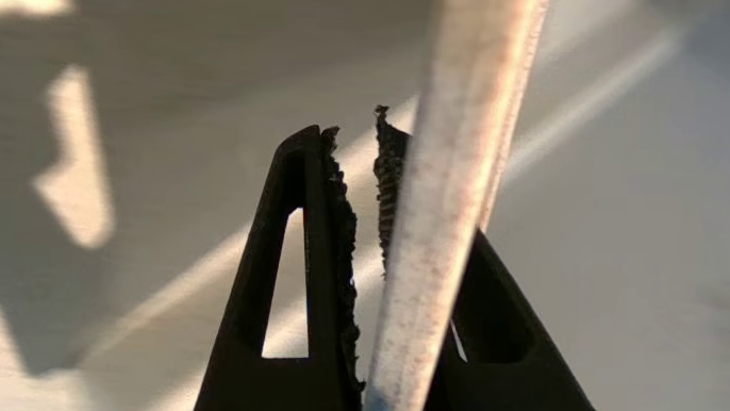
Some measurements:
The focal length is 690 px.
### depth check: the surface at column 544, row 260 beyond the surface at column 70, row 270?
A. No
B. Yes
B.

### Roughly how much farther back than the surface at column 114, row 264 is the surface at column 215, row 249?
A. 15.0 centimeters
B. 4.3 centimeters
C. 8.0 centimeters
B.

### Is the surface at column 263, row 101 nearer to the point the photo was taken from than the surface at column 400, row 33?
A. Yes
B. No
A.

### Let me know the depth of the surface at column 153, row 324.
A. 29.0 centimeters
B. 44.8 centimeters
A.

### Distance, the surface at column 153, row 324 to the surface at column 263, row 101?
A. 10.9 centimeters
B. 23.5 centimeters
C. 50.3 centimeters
A.

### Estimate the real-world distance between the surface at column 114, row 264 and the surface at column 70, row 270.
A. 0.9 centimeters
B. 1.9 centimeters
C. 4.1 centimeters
B.

